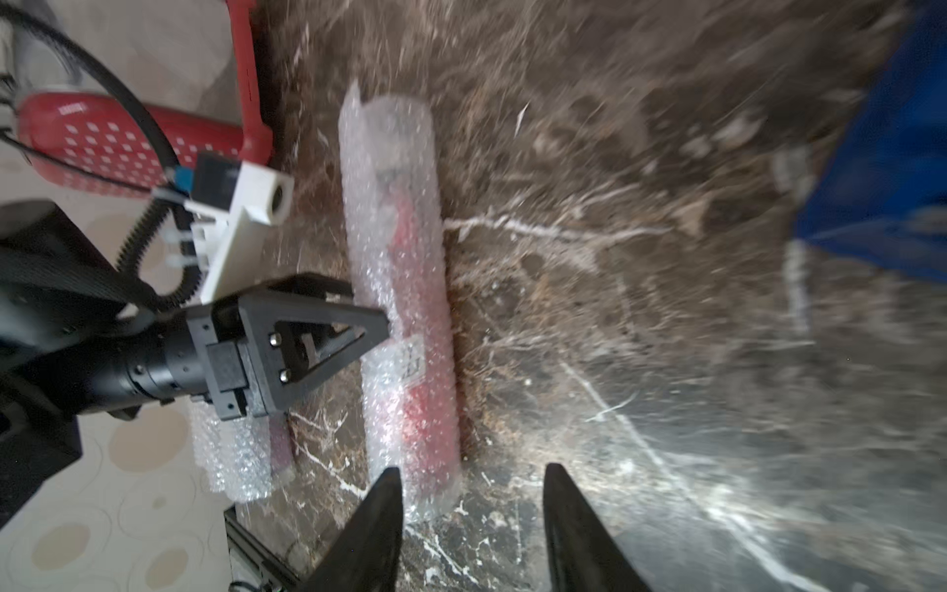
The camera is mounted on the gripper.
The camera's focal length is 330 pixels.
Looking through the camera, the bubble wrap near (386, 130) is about 8.1 in away.
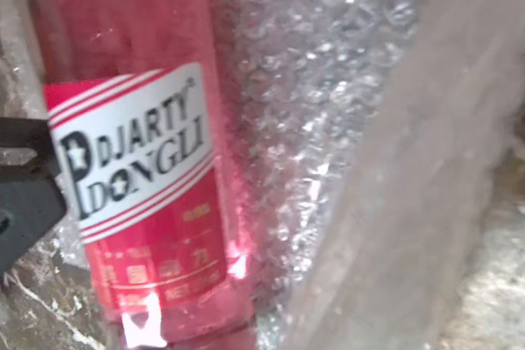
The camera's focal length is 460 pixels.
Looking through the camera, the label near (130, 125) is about 5.0 in away.
